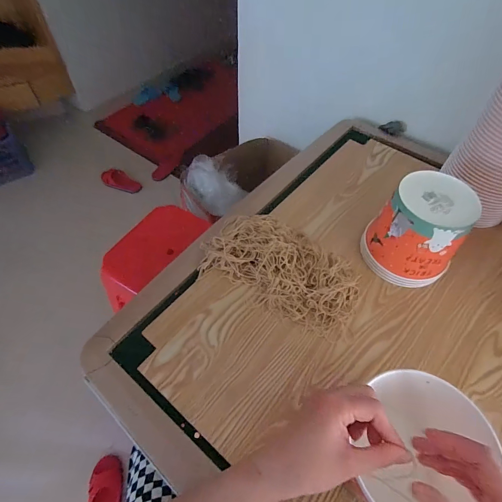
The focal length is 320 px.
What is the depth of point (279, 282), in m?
0.569
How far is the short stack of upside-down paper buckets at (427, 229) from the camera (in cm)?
58.3
